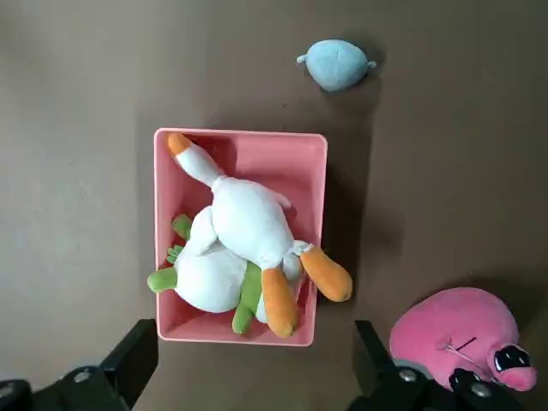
Input: Looking at this photo, what's the depth of the surface at (514,214)? Reply in plain English.
Output: Approximately 57.4 cm.
Input: what is distance of the surface at (219,83) to the camera
Reply in plain English.
Output: It's 54.9 cm away.
Input: Depth reading at the surface at (286,177)? Reply in plain English.
Output: About 56.8 cm from the camera.
Input: depth from camera for the surface at (359,318)
Reply in plain English.
Output: That's 61.1 cm.
